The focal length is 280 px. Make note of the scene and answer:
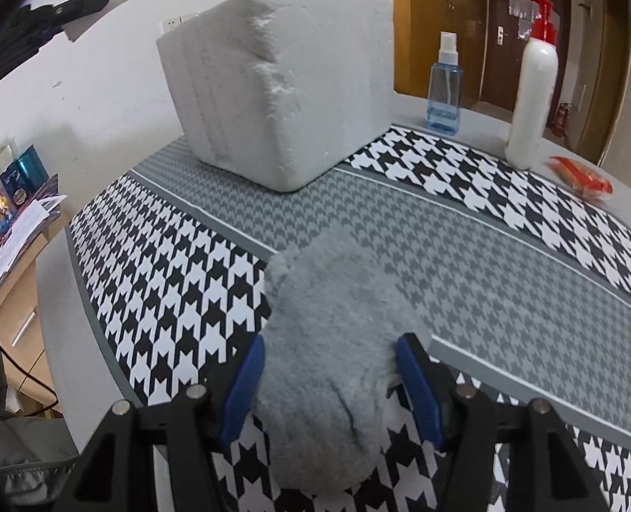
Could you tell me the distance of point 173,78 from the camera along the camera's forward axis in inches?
8.12

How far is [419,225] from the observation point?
0.179 m

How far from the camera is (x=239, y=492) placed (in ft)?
0.274

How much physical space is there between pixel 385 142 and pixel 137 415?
30.0 centimetres

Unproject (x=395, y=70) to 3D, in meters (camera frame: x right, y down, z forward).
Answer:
(0.380, -0.928, 1.095)

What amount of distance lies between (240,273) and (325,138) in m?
0.129

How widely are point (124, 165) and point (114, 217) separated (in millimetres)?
847

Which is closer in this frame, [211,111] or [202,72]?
[202,72]

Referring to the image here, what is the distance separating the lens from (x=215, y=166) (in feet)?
0.881

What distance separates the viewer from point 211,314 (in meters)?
0.151

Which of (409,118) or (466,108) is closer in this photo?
(409,118)

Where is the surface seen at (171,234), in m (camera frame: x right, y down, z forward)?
(-0.119, -0.018, 0.205)

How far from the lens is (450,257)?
0.157 meters

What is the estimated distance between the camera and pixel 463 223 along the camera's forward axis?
0.578 ft

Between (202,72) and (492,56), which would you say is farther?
(492,56)

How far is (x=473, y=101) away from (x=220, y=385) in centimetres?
353.6

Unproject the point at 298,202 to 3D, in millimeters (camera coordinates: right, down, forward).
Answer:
(-13, -42, 212)

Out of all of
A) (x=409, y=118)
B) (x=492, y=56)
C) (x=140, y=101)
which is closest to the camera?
(x=409, y=118)

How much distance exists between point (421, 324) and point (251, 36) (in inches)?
7.60

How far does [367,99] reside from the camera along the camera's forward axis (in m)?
0.228

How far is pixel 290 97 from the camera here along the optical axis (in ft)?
0.535

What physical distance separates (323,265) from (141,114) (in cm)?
108.5

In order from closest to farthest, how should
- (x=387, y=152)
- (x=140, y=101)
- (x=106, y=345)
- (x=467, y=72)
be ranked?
(x=106, y=345) → (x=387, y=152) → (x=140, y=101) → (x=467, y=72)
